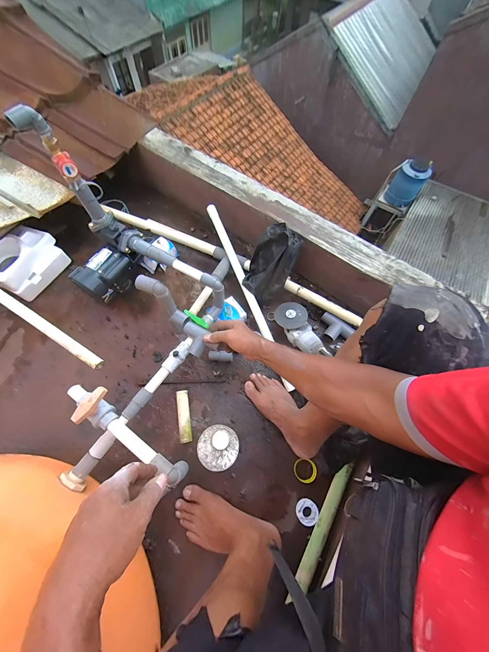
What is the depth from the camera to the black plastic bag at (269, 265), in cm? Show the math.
Edge pixels: (292, 230), (258, 304)
Physical size across the view ≈ 25.2 cm
Apparent size = √((292 - 258)² + (304 - 230)²) = 81 px
Focal length ≈ 240 px
Distance from the camera = focal length · physical size / apparent size = 240 · 25.2 / 81 = 74.7 cm
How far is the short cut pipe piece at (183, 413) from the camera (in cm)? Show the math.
Edge pixels: (181, 390), (186, 443)
Physical size across the view ≈ 15.1 cm
Apparent size = √((186 - 181)² + (443 - 390)²) = 53 px
Distance from the camera = focal length · physical size / apparent size = 240 · 15.1 / 53 = 68.4 cm
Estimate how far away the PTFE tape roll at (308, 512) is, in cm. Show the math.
Edge pixels: (307, 498), (307, 527)
Physical size across the view ≈ 7.4 cm
Apparent size = 527 - 498 = 29 px
Distance from the camera = focal length · physical size / apparent size = 240 · 7.4 / 29 = 61.2 cm
